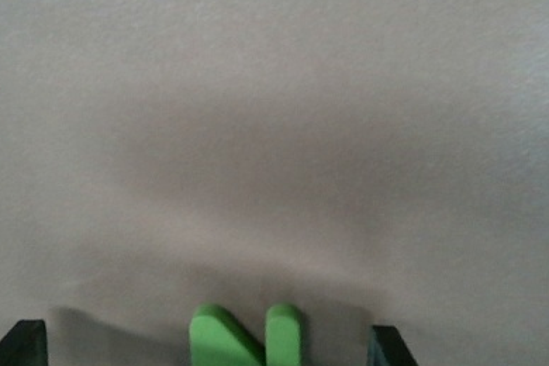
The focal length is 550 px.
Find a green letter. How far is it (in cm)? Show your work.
Position in the image: (227, 349)
Edges: (192, 363), (300, 363)
Size in pixels = 300 - 192 = 108 px
True size ~ 3.0 cm
Depth = focal length * true size / size in pixels = 550 * 3.0 / 108 = 15.3 cm
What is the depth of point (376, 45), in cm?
13.7
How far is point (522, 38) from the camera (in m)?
0.134
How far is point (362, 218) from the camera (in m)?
0.145
